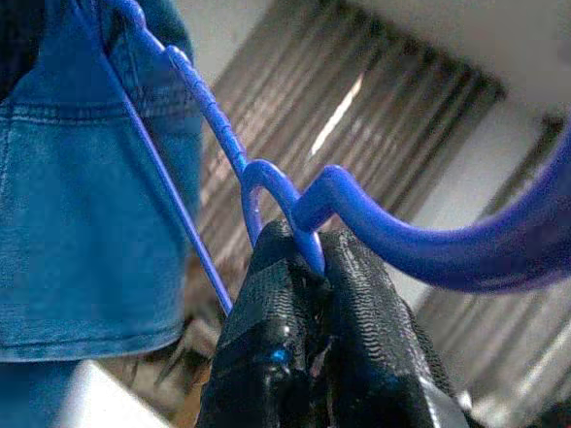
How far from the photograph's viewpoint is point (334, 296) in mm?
67

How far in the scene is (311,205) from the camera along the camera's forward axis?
2.94 inches

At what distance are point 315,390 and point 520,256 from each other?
0.123 ft

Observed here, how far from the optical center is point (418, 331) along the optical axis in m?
0.065

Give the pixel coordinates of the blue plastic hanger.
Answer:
[375, 232]

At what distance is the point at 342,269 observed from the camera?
2.75 inches

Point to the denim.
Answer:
(74, 211)

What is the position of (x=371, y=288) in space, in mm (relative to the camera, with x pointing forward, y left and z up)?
(66, -14, -13)

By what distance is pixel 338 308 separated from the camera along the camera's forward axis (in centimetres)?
6.4

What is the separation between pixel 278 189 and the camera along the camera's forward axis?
8.3cm

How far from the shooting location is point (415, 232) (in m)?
0.063

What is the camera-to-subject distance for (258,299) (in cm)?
6.3

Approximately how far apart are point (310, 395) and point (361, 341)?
11mm

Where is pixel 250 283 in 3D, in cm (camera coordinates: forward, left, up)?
(6.7, 0.6, -1.2)
